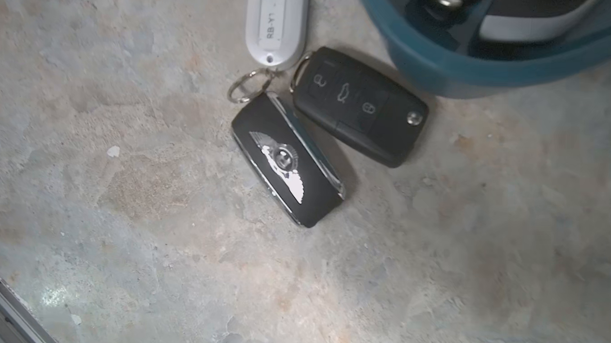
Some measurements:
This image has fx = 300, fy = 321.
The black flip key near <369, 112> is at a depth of 14.5 cm.
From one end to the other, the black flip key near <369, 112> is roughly 6.5 cm.
